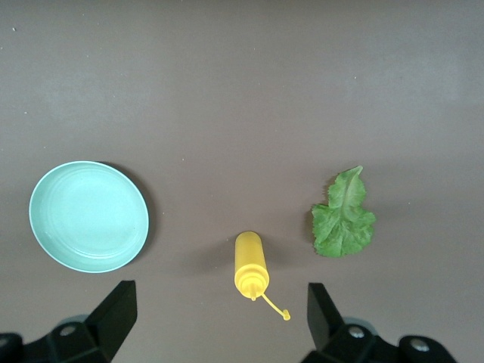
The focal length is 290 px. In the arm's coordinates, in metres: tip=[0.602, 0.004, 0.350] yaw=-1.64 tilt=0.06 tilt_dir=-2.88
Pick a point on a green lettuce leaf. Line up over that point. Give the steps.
Green lettuce leaf: at (345, 215)
Where the gripper would land: (231, 182)
Error right in the picture ≈ 0.198 m
Error up in the picture ≈ -0.058 m
Picture right, in the arm's axes = (cos(yaw), sin(yaw)) = (cos(-1.64), sin(-1.64)) = (-0.069, -0.998)
Picture up, in the arm's axes = (-sin(yaw), cos(yaw)) = (0.998, -0.069)
Move = error right × picture right + error up × picture up = 0.198 × (-0.069, -0.998) + (-0.058) × (0.998, -0.069) = (-0.072, -0.194) m
New position = tip + move = (0.602, 0.004) + (-0.072, -0.194) = (0.530, -0.190) m
Length of the move = √((-0.072)² + (-0.194)²) = 0.207 m
Lined up before the move (within 0.02 m)? 0.207 ≥ 0.02, so no
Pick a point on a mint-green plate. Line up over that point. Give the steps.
Mint-green plate: at (88, 215)
Where the gripper would land: (231, 182)
Error right in the picture ≈ -0.251 m
Error up in the picture ≈ -0.052 m
Picture right, in the arm's axes = (cos(yaw), sin(yaw)) = (cos(-1.64), sin(-1.64)) = (-0.069, -0.998)
Picture up, in the arm's axes = (-sin(yaw), cos(yaw)) = (0.998, -0.069)
Move = error right × picture right + error up × picture up = -0.251 × (-0.069, -0.998) + (-0.052) × (0.998, -0.069) = (-0.035, 0.254) m
New position = tip + move = (0.602, 0.004) + (-0.035, 0.254) = (0.567, 0.258) m
Length of the move = √((-0.035)² + 0.254²) = 0.256 m
Lined up before the move (within 0.02 m)? 0.256 ≥ 0.02, so no
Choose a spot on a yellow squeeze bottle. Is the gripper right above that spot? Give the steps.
Yellow squeeze bottle: at (251, 265)
Where the gripper would land: (231, 182)
Error right in the picture ≈ 0.026 m
Error up in the picture ≈ -0.089 m
Picture right, in the arm's axes = (cos(yaw), sin(yaw)) = (cos(-1.64), sin(-1.64)) = (-0.069, -0.998)
Picture up, in the arm's axes = (-sin(yaw), cos(yaw)) = (0.998, -0.069)
Move = error right × picture right + error up × picture up = 0.026 × (-0.069, -0.998) + (-0.089) × (0.998, -0.069) = (-0.091, -0.020) m
New position = tip + move = (0.602, 0.004) + (-0.091, -0.020) = (0.511, -0.016) m
Length of the move = √((-0.091)² + (-0.020)²) = 0.093 m
Lined up (within 0.02 m)? 0.093 ≥ 0.02, so no
